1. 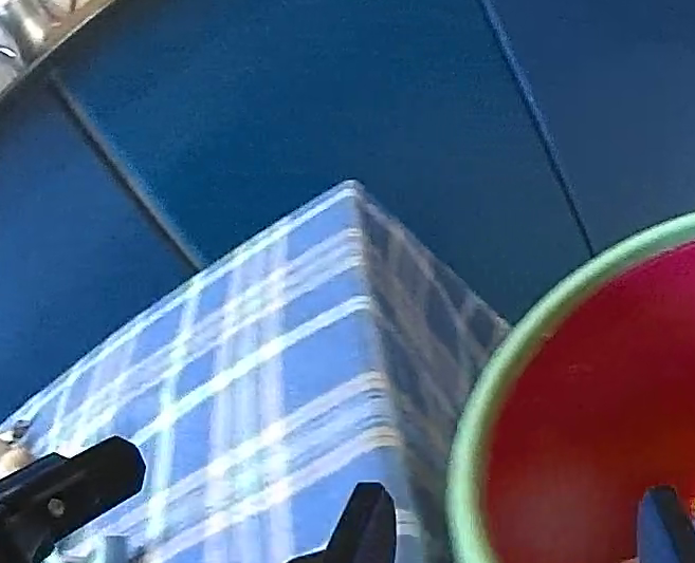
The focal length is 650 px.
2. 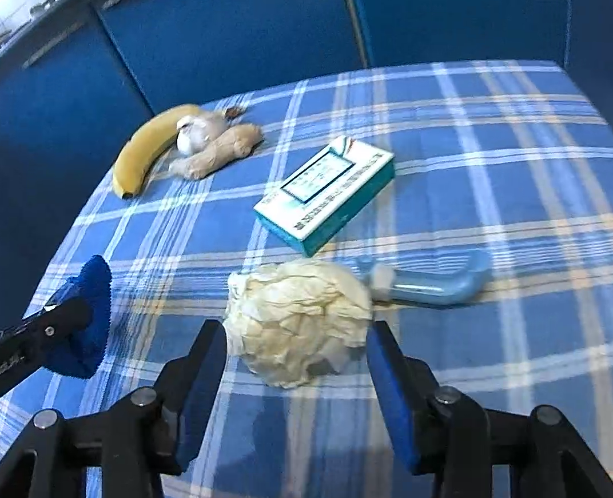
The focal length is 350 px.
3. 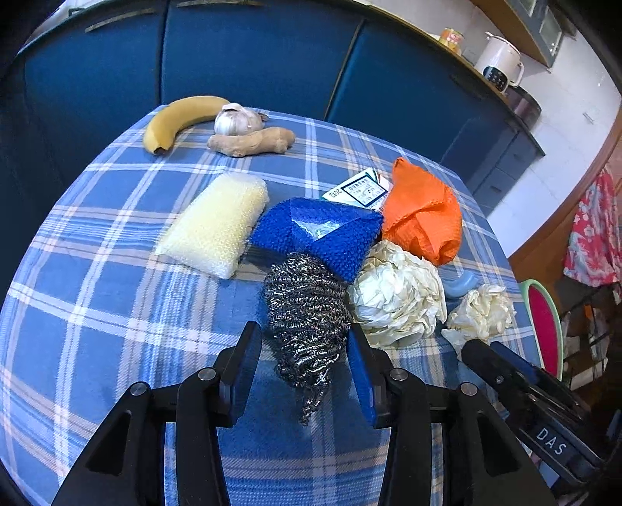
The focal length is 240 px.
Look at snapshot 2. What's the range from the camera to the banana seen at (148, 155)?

34.6 cm

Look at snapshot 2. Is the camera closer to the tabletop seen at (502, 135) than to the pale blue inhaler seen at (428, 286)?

No

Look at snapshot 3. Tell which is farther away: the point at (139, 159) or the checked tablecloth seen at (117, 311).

The point at (139, 159)

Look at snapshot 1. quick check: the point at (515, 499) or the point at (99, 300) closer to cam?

The point at (515, 499)

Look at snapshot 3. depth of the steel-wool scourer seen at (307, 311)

10.6 cm

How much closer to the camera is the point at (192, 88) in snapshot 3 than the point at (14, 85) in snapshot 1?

28.0 cm

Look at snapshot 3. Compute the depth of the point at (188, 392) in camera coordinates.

6.4 cm

